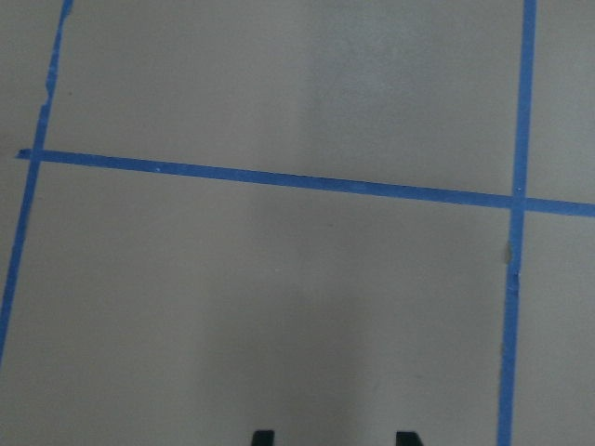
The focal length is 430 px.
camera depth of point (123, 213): 36.2 cm
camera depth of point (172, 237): 35.6 cm
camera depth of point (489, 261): 32.9 cm
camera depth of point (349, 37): 36.1 cm
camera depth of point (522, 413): 31.4 cm
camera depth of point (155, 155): 36.5 cm
